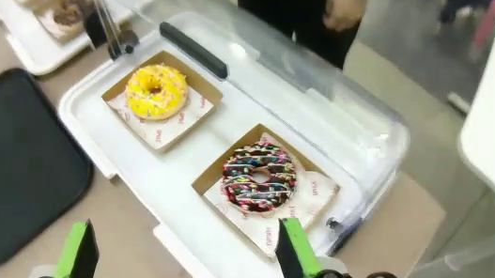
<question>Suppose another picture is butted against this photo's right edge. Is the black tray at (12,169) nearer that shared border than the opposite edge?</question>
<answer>no</answer>
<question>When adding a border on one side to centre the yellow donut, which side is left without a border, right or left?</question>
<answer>right</answer>
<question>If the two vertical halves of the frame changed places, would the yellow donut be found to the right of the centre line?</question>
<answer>yes</answer>
